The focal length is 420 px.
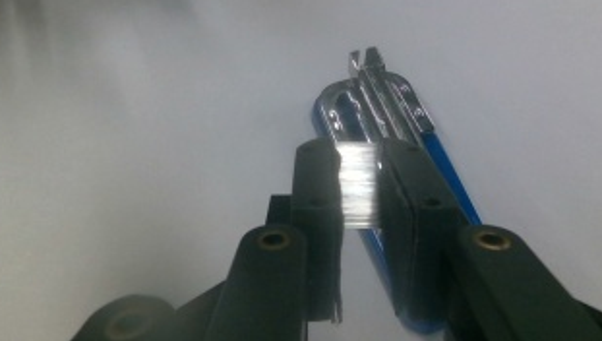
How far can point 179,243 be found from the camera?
0.676ft

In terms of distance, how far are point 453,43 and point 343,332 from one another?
0.623 feet

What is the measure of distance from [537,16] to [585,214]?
14.7cm

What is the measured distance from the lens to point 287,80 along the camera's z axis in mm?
256

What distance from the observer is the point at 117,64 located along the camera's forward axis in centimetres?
27.3

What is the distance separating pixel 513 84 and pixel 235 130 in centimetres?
16.7

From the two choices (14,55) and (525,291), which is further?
(14,55)

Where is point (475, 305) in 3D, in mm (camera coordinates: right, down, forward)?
(26, 20, 62)

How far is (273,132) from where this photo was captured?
0.775ft

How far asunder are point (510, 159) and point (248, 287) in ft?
0.641

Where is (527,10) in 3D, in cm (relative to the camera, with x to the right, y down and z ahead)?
(15.5, -10.9, 27.5)

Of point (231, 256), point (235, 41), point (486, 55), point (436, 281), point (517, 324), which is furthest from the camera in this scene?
point (235, 41)

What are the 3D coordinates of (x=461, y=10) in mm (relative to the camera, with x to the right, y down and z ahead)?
(111, -110, 280)

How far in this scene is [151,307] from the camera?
2.46 inches

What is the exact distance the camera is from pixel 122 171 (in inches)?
9.05

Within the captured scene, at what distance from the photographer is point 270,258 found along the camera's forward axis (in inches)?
2.64

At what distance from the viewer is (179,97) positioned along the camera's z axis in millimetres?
255

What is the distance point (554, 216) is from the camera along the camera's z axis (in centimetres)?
19.9

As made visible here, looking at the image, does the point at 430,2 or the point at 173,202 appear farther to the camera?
the point at 430,2

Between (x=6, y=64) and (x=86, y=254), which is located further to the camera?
(x=6, y=64)

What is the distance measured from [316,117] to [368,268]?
86mm

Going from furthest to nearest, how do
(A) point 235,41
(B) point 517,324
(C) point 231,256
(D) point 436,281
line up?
(A) point 235,41, (C) point 231,256, (D) point 436,281, (B) point 517,324

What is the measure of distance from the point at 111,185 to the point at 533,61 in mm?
257
